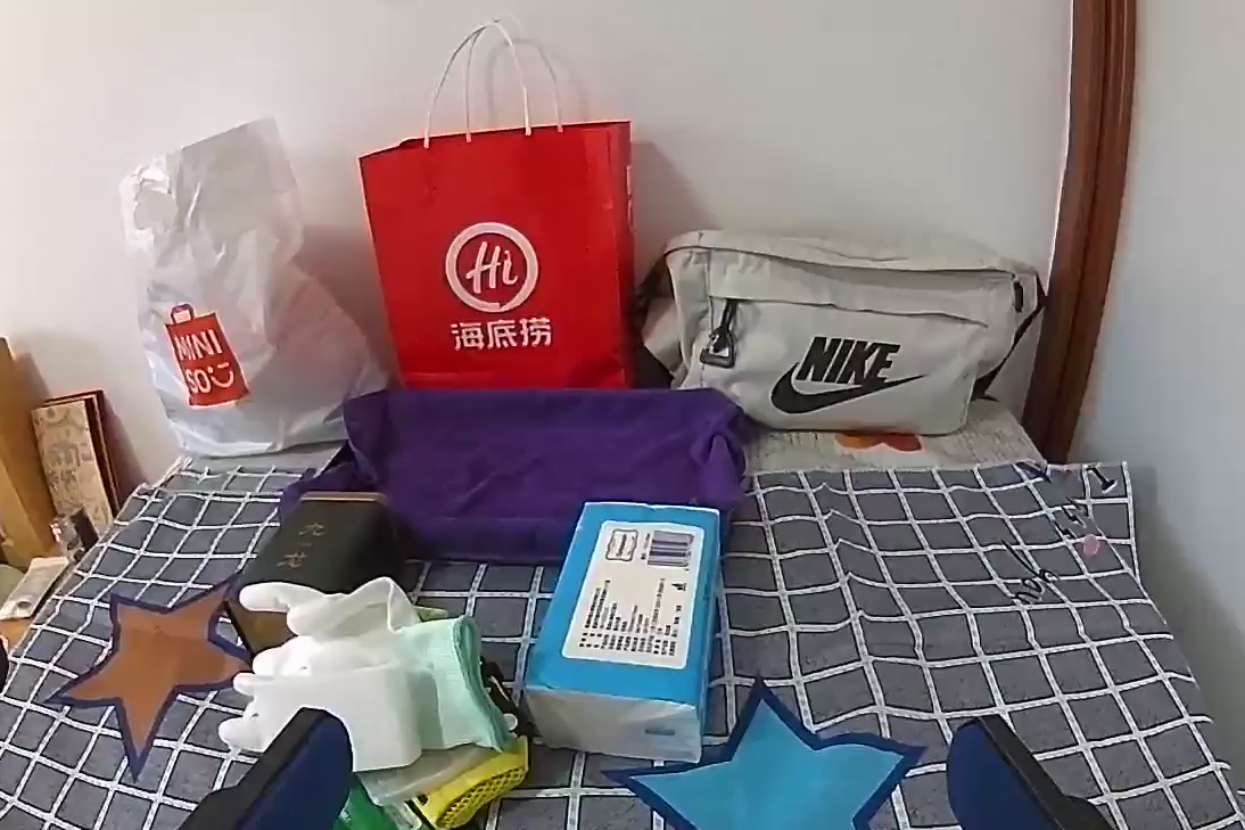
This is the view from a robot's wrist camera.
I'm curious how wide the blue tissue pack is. ~9.2 cm
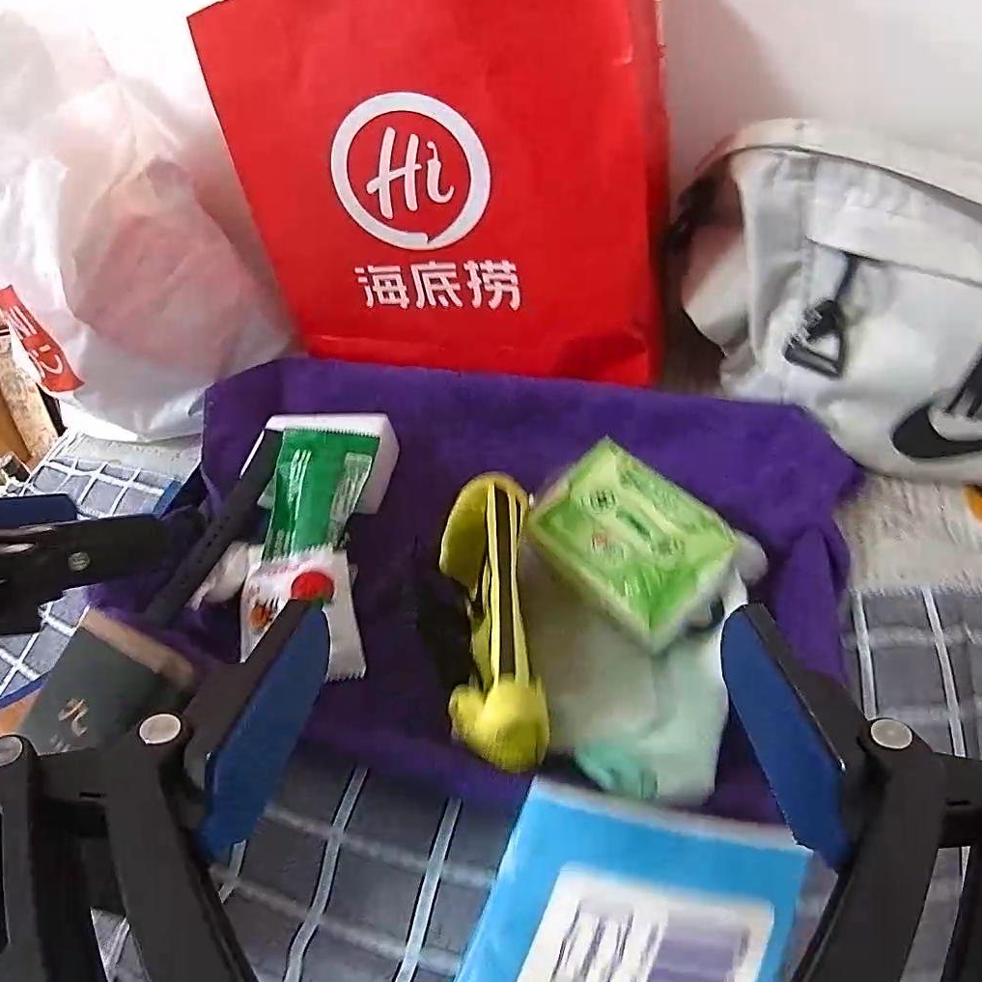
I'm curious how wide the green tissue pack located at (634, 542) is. ~7.7 cm
